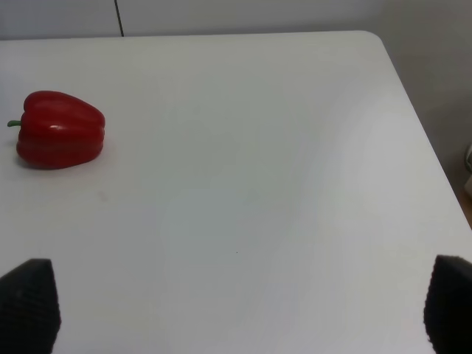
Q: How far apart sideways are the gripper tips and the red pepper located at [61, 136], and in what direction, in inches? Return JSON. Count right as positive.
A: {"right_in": -7.0}
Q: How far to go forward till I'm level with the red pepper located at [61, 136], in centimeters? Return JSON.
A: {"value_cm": 33.8}
